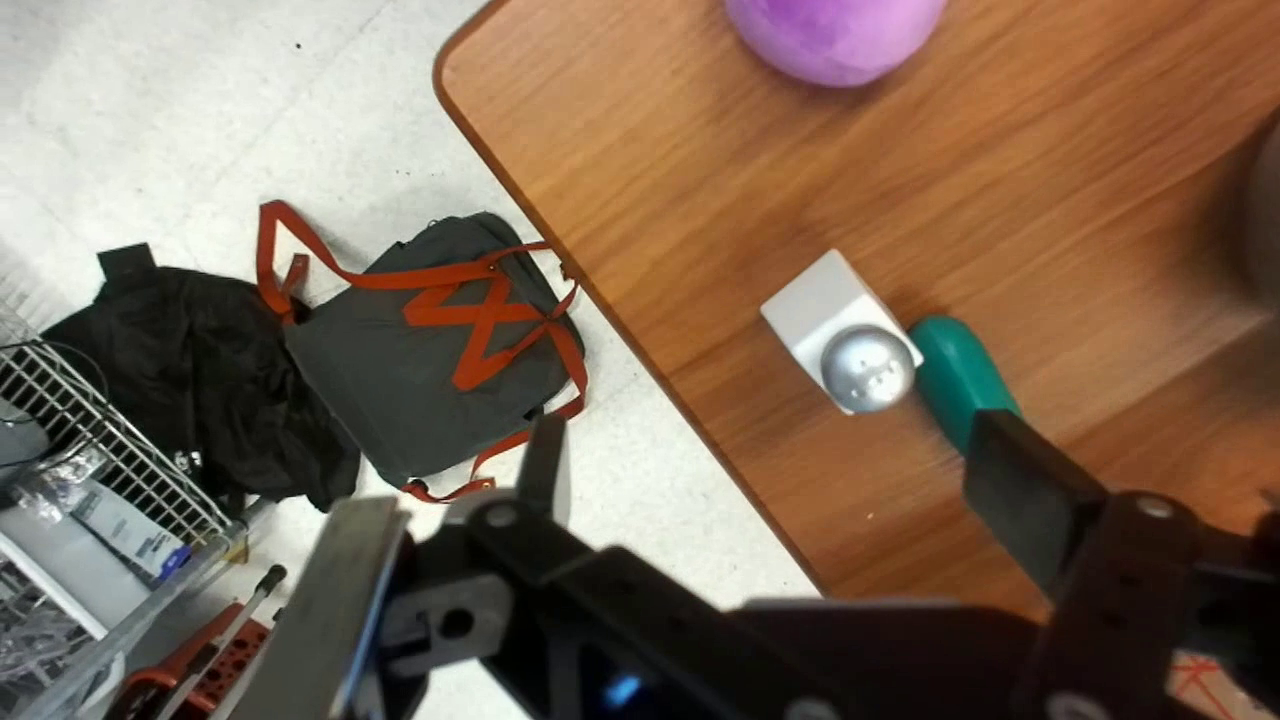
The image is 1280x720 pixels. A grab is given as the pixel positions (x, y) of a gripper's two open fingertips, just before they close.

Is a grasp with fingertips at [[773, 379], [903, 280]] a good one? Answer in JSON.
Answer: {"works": true}

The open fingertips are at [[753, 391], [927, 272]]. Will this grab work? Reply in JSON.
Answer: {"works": true}

